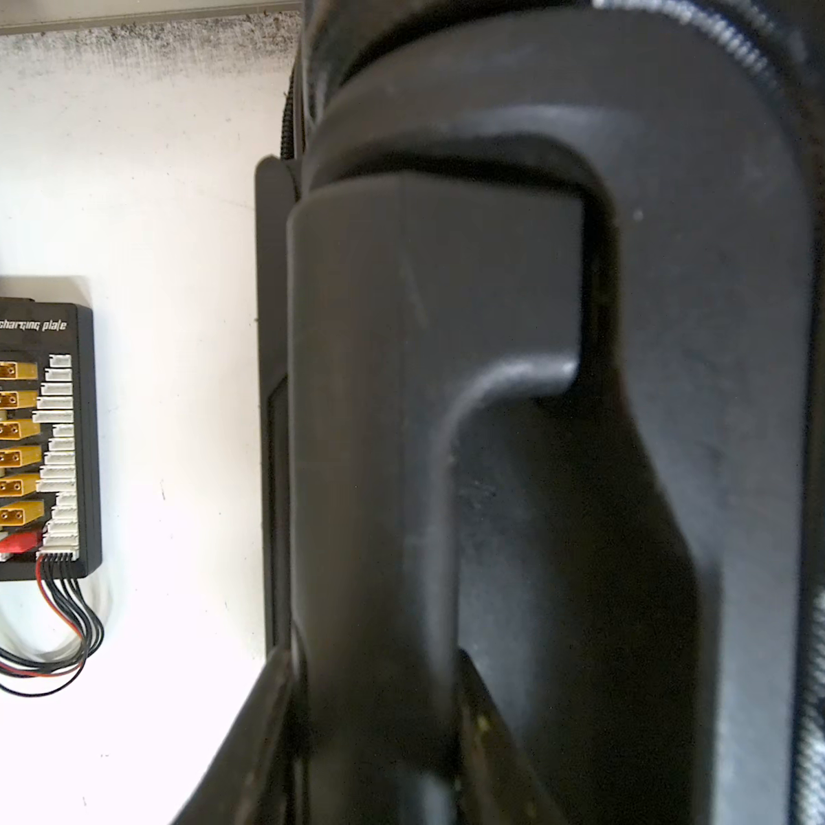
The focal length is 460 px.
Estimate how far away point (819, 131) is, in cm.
6.8
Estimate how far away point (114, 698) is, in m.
0.271
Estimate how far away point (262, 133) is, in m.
0.260
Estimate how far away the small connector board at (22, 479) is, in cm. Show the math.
True size ≈ 13.7 cm
Opposite edges: (15, 299), (27, 578)
Size in the image = sqrt((27 - 15)^2 + (578 - 299)^2) = 279 px
Depth = focal length * true size / size in the image = 460 * 13.7 / 279 = 22.6 cm
